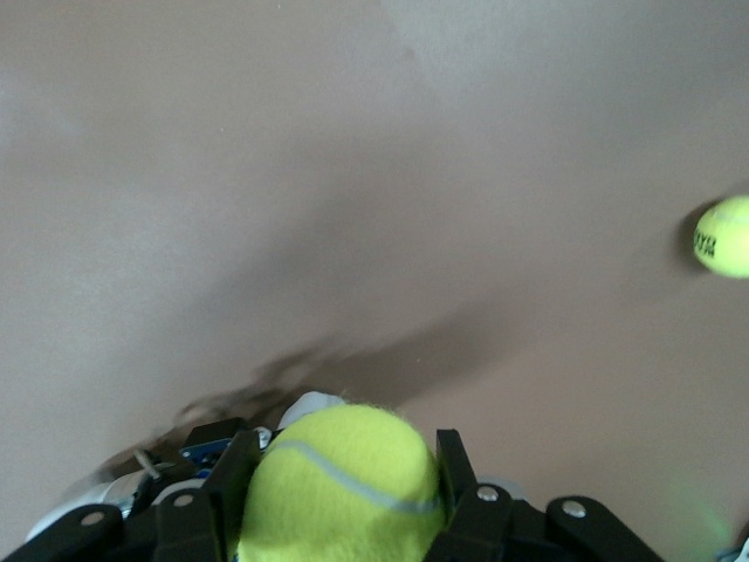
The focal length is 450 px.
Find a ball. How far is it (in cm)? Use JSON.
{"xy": [341, 485], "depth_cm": 12.2}
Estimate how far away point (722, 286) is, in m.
0.44
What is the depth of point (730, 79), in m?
0.37
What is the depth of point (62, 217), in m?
0.43
